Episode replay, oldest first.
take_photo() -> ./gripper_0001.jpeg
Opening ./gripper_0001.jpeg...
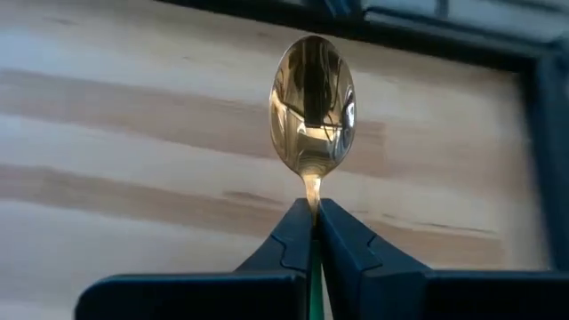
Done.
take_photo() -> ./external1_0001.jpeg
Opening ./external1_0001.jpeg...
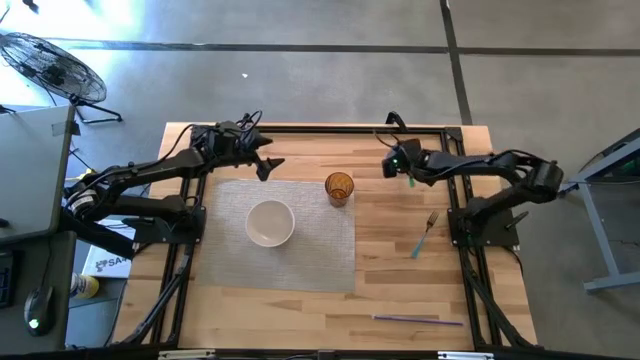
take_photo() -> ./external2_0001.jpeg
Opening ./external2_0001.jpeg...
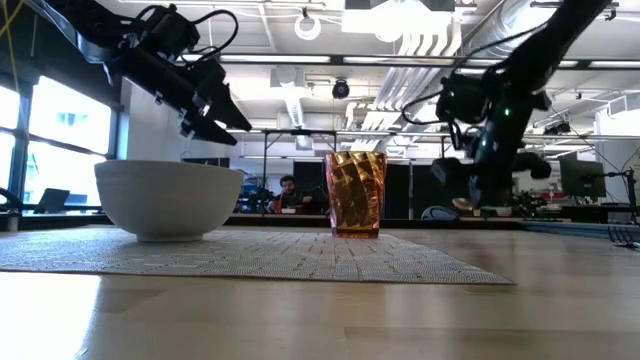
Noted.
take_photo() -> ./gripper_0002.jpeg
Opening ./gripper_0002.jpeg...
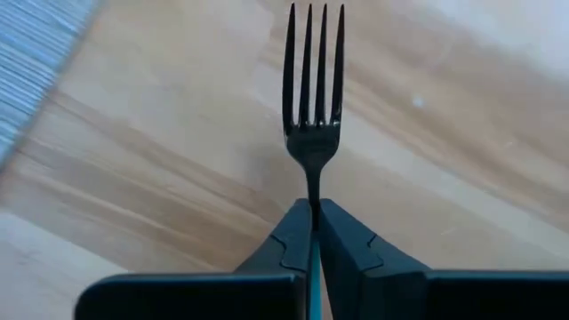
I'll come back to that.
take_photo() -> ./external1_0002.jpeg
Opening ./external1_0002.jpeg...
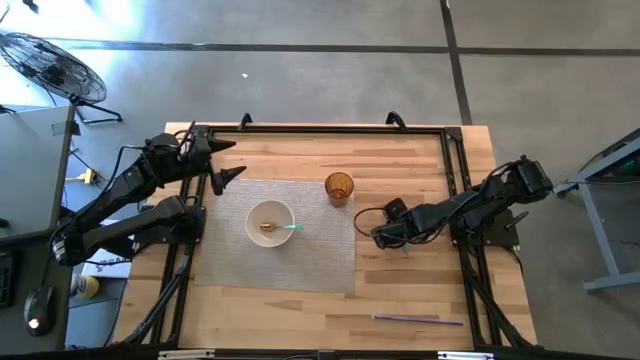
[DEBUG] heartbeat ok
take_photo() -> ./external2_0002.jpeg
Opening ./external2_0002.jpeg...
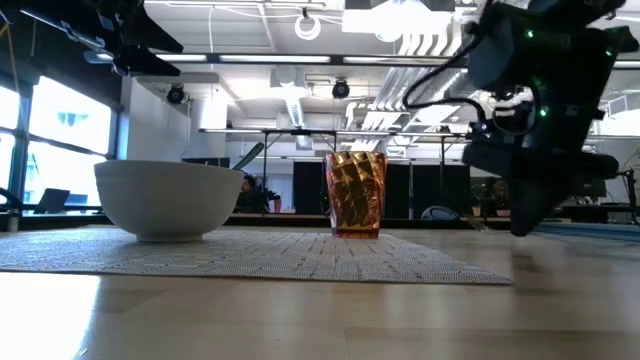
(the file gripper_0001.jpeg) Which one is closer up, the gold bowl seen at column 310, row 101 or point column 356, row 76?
gold bowl seen at column 310, row 101
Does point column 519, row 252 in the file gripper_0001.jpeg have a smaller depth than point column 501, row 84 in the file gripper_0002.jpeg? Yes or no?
no
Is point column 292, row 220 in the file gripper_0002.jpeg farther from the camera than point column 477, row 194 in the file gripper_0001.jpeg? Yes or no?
no
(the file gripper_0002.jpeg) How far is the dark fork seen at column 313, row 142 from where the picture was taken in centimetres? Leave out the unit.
10.5
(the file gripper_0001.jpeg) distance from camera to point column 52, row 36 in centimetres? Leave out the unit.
17.8
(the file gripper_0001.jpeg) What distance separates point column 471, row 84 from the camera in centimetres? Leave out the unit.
20.2
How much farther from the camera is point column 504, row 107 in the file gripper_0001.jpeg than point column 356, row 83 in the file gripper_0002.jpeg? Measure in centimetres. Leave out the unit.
6.8
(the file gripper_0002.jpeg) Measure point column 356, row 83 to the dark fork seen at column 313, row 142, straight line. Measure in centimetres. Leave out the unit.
4.5
